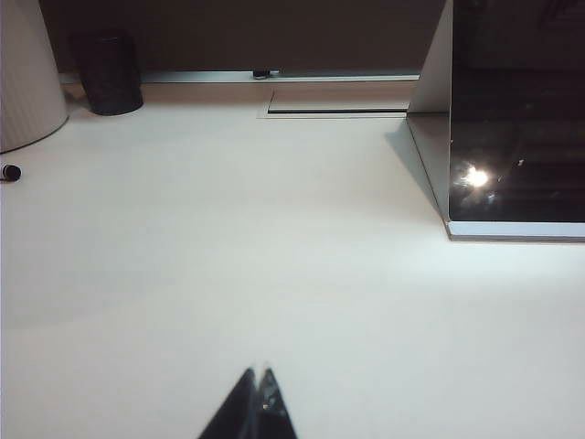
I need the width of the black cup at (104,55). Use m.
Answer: 0.071 m
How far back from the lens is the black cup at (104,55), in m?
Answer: 0.526 m
